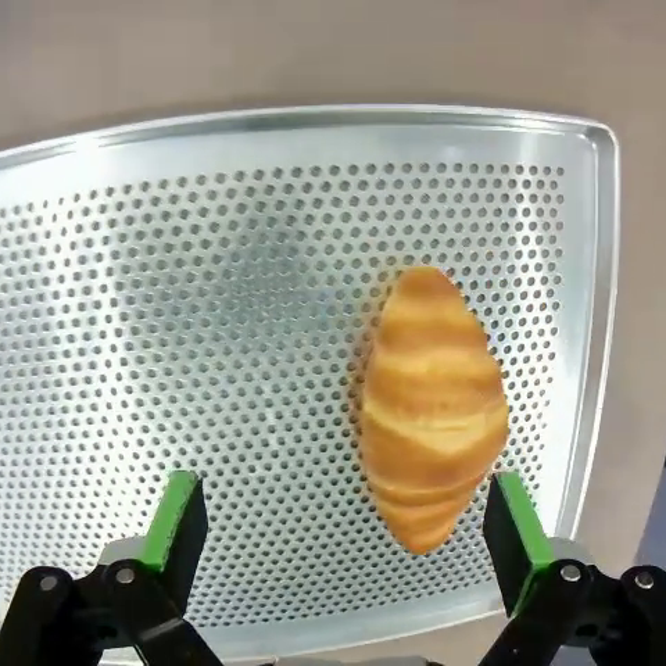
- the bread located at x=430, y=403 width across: 67 millimetres
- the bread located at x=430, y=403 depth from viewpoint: 203 millimetres
